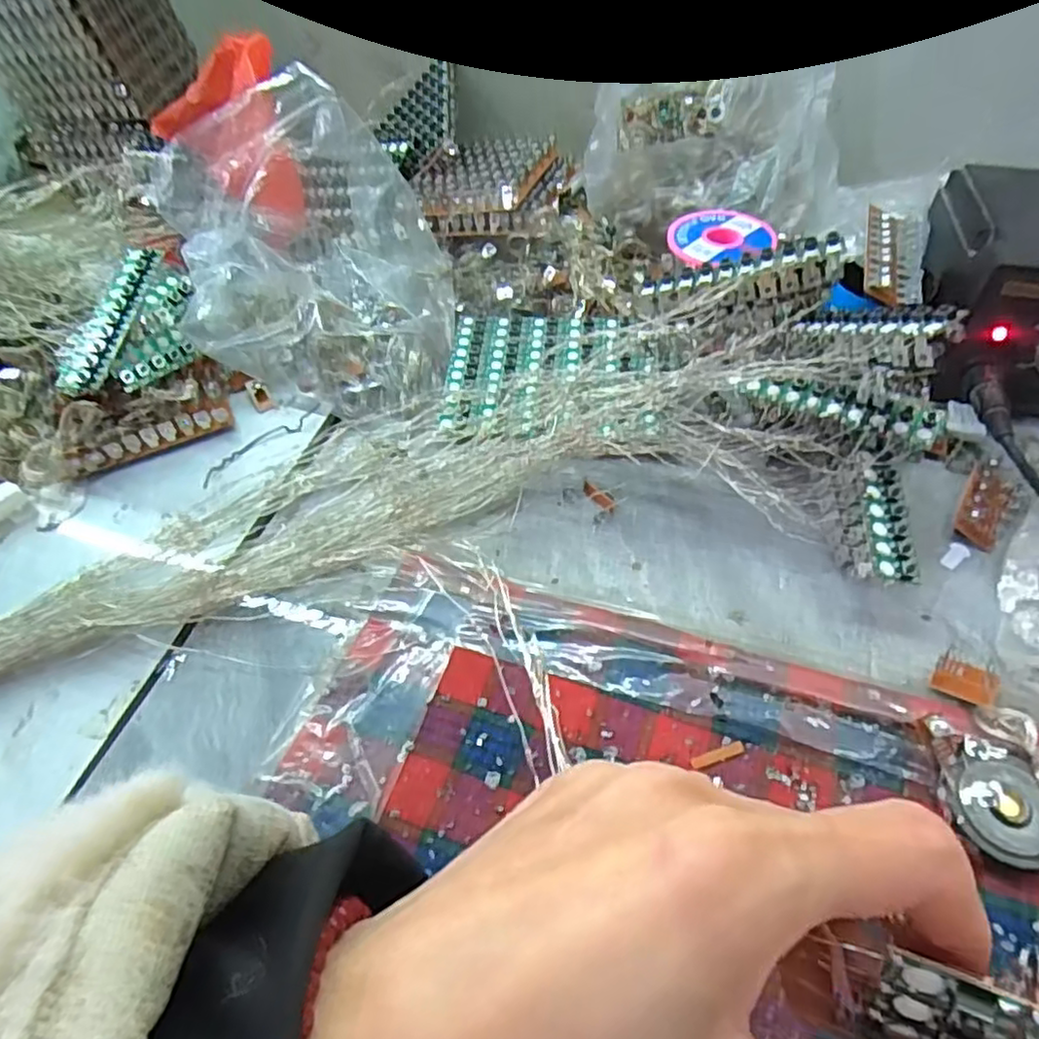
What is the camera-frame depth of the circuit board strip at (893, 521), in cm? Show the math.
Opposite edges: (876, 461), (898, 582)
Physical span across the view ~ 5.3 cm
Span in pixels = sqrt((898 - 876)**2 + (582 - 461)**2) = 123 px
Focal length ~ 680 px
Depth = focal length * physical span / span in pixels = 680 * 5.3 / 123 = 29.3 cm
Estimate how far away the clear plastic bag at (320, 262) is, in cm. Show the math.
Opposite edges: (222, 105), (381, 412)
Physical span across the view ~ 19.4 cm
Span in pixels = sqrt((381 - 222)**2 + (412 - 105)**2) = 346 px
Depth = focal length * physical span / span in pixels = 680 * 19.4 / 346 = 38.1 cm
